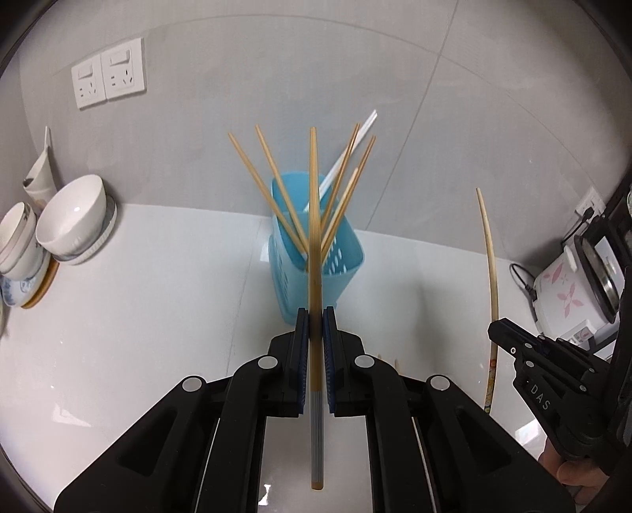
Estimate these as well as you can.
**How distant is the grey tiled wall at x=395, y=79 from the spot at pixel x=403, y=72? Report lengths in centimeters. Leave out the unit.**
1.4

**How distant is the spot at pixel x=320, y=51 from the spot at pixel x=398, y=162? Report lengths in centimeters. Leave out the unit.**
19.5

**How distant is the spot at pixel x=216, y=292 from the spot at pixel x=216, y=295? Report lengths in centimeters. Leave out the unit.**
0.5

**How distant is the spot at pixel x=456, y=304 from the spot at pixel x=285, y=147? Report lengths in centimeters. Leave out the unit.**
39.5

